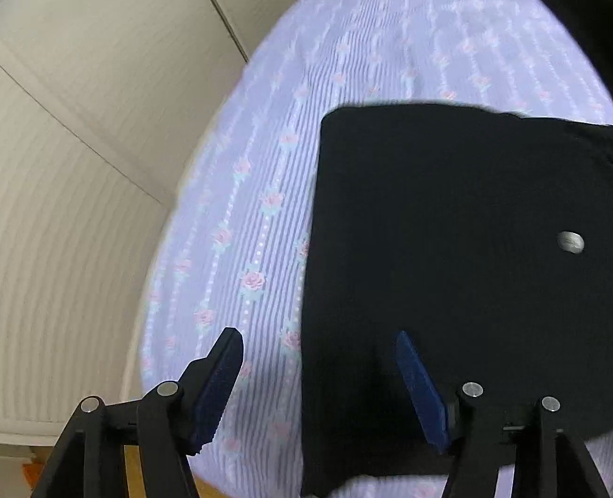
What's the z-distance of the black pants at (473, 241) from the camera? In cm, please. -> 15.3 cm
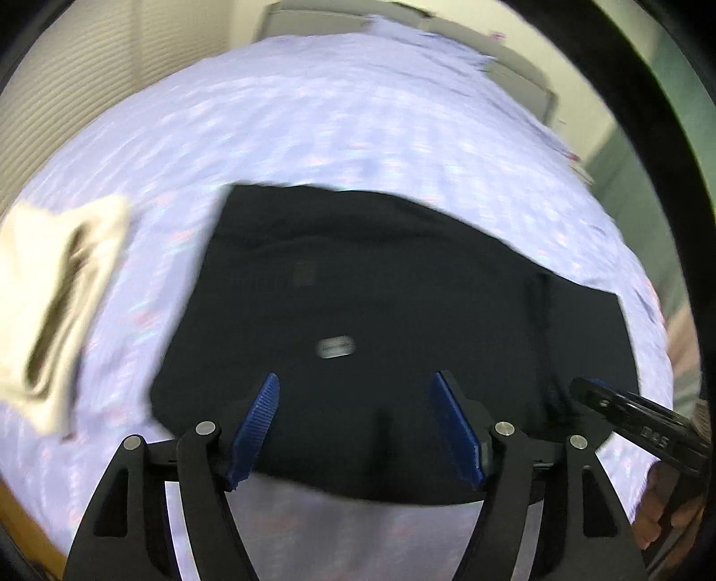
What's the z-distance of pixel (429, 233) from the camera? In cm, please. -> 24.3 cm
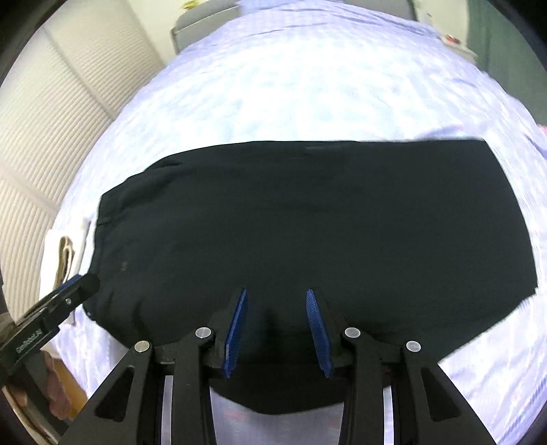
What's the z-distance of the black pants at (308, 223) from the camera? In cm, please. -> 19.2 cm
